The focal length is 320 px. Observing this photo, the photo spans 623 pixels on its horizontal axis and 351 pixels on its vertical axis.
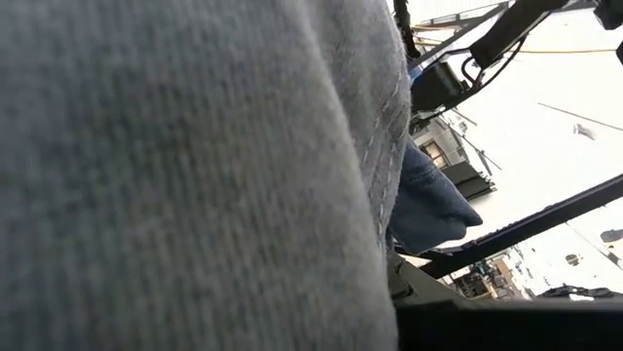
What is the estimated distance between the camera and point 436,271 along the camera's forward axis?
75.8 cm

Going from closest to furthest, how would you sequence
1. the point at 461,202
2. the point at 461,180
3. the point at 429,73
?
the point at 461,202 → the point at 429,73 → the point at 461,180

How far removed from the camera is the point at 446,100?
1.823 feet

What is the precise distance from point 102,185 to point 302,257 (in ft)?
0.102

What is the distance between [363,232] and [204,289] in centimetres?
3.0

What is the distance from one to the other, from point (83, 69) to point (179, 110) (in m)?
0.013

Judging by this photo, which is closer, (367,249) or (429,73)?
(367,249)

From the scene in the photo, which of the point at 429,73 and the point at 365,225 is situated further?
the point at 429,73

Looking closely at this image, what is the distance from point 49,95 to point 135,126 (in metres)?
0.011

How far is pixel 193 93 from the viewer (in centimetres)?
4.7

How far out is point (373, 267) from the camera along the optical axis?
0.059m

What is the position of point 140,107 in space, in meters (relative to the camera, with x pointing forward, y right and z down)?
(0.044, -0.024, -0.010)

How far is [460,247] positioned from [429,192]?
1.993 feet

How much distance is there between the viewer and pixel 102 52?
0.141 feet

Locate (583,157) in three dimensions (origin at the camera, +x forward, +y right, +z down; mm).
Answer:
(3014, 2606, -207)

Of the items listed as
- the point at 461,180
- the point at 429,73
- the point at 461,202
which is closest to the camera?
the point at 461,202

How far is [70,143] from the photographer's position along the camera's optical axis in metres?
0.041

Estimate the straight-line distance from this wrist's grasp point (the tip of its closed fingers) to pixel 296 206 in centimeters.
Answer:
5.9

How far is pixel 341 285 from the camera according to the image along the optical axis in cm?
5.4

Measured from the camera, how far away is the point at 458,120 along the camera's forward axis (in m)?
3.909

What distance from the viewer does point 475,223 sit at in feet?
0.692

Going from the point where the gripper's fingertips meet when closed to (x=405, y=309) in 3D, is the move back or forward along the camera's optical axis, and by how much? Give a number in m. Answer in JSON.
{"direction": "back", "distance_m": 0.056}

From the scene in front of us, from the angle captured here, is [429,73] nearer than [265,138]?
No

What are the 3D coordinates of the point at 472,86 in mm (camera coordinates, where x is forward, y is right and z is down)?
(545, 276, -161)

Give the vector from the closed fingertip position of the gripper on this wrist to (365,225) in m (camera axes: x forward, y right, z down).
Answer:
(-0.047, 0.000, -0.010)

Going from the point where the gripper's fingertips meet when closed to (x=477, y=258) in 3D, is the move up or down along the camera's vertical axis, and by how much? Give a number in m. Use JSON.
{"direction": "down", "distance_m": 0.161}

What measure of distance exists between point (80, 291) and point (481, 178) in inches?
163.08
